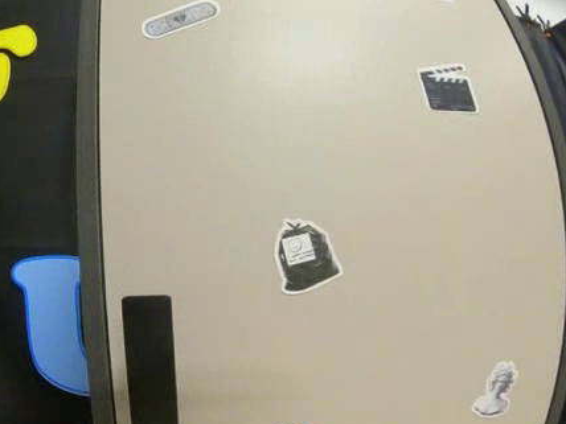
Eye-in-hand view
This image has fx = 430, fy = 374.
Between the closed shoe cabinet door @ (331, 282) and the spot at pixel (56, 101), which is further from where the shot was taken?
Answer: The spot at pixel (56, 101).
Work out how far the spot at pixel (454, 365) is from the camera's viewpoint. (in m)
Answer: Approx. 0.282 m.
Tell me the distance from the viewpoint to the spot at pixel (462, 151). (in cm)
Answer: Approx. 30.7 cm.
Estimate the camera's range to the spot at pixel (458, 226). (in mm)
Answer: Approx. 298 mm.
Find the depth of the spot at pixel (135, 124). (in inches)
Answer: Approx. 11.3 in.
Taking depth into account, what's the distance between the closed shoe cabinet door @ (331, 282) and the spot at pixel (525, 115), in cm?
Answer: Approx. 23.5 cm.
